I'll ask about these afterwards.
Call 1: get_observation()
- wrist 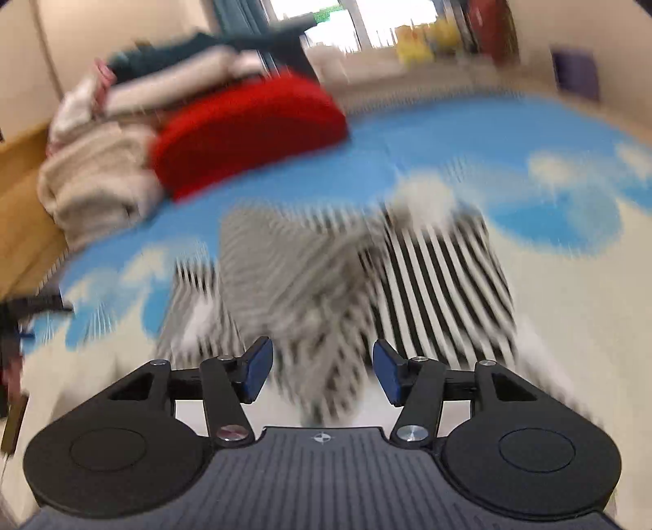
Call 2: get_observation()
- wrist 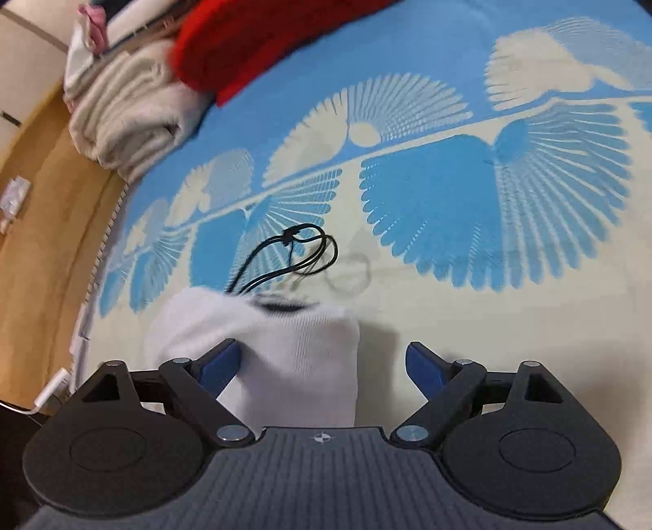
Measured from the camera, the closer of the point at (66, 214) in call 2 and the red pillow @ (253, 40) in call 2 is the red pillow @ (253, 40) in call 2.
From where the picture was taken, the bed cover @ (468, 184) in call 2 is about 22 cm away.
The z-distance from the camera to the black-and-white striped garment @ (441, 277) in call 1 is 33 cm.
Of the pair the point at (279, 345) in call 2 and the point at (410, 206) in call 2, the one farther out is the point at (410, 206) in call 2.
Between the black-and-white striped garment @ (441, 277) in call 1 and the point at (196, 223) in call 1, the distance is 60 cm.
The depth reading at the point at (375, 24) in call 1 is 155 cm.
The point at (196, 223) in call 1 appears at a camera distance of 71 cm.
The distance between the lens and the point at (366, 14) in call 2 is 45 cm.
